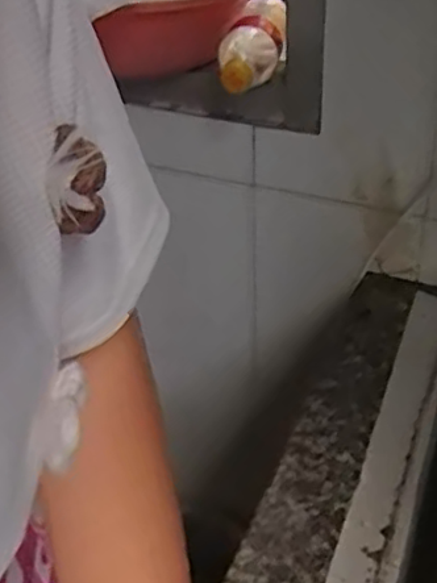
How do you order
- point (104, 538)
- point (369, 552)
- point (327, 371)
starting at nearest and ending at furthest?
point (104, 538)
point (369, 552)
point (327, 371)

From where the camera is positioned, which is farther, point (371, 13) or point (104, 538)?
point (371, 13)

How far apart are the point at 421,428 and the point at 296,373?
319mm

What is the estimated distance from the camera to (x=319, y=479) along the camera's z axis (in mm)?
605

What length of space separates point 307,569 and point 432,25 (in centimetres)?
49.9

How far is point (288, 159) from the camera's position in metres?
0.80

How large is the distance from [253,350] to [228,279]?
103 millimetres

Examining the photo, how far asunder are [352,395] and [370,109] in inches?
11.61

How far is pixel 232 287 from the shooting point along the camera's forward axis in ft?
3.02

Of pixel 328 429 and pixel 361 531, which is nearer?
pixel 361 531

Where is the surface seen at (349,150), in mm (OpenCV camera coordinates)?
(141, -151, 768)

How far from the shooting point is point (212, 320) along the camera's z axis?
0.95 meters

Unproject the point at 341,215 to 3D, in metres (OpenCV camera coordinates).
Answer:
(0.137, -0.085, 0.804)

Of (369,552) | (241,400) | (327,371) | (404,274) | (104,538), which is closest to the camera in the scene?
(104,538)

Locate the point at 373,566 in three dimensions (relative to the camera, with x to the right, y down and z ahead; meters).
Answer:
(0.113, 0.198, 0.541)

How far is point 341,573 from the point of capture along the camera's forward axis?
537 millimetres

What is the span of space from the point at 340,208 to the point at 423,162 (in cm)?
10.4

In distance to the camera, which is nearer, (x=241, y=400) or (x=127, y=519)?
(x=127, y=519)

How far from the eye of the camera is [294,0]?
738 mm

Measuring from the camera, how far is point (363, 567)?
0.54 m

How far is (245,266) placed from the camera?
0.90 metres

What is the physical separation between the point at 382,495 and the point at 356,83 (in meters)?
0.41

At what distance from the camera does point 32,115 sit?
236 mm
